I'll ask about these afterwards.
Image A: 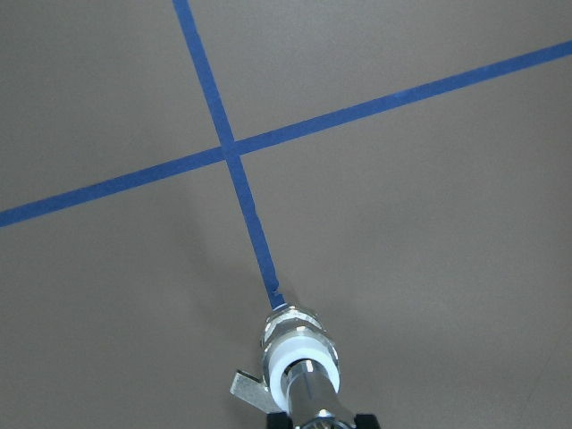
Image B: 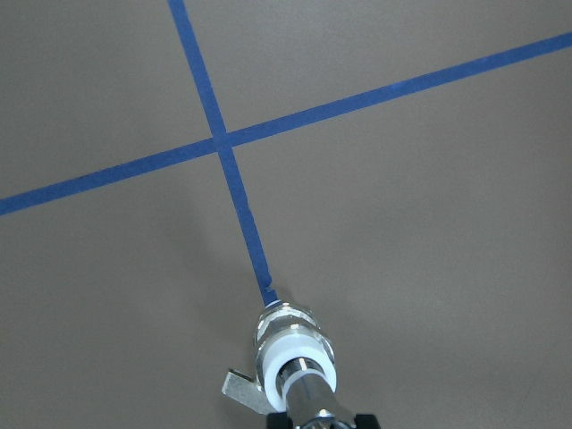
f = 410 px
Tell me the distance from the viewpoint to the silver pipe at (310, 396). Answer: 17.2 cm
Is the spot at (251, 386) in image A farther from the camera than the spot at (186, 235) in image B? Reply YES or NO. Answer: NO
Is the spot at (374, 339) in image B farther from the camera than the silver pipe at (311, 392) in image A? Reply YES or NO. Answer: YES
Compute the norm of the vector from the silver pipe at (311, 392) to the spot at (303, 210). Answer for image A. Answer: 14.1 cm
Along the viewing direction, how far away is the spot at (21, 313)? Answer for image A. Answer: 27.9 cm
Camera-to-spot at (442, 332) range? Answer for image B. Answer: 29.1 cm
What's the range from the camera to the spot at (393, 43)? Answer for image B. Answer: 28.6 cm
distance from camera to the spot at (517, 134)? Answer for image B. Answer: 29.3 cm
